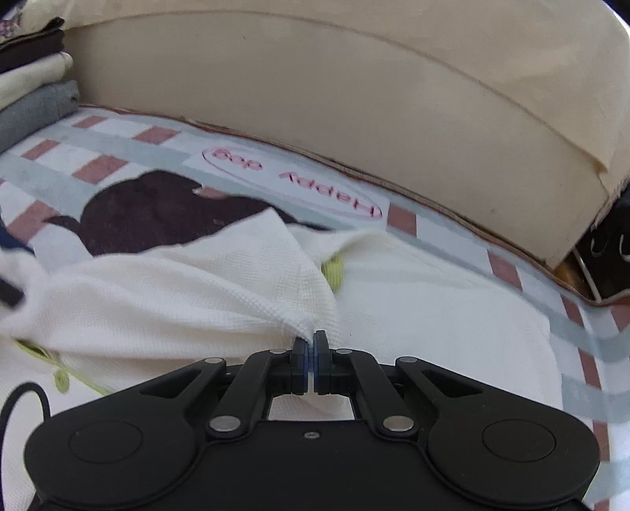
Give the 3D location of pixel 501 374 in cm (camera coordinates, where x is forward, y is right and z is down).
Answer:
(23.2, 19.6, 10.3)

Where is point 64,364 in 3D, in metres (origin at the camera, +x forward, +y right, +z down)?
(0.135, -0.159, 0.061)

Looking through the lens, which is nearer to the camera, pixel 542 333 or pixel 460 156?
pixel 542 333

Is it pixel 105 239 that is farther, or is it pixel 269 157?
pixel 269 157

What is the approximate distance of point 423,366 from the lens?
0.083 m

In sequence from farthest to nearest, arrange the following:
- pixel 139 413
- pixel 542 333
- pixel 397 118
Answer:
pixel 397 118 > pixel 542 333 > pixel 139 413

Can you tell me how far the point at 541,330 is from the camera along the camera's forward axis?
0.299m

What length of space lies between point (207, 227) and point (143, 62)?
429 millimetres

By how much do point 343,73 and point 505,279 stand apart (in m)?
0.391

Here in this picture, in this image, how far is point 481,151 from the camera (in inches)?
15.36

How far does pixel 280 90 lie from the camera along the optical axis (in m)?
0.400

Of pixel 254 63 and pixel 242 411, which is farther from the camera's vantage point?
pixel 254 63

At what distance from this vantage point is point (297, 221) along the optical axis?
0.319m

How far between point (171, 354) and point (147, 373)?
0.022 m

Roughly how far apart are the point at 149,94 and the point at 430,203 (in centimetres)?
56.3

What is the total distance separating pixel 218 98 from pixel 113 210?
28.6 cm

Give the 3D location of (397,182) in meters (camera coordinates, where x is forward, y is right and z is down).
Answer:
(0.459, 0.155, -0.152)

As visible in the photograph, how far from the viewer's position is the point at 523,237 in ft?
1.456

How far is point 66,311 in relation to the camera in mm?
144

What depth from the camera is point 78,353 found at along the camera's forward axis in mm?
137

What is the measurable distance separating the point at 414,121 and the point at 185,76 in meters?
0.402

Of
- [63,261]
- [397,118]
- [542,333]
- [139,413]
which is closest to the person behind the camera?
[139,413]

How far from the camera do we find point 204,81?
1.330 feet
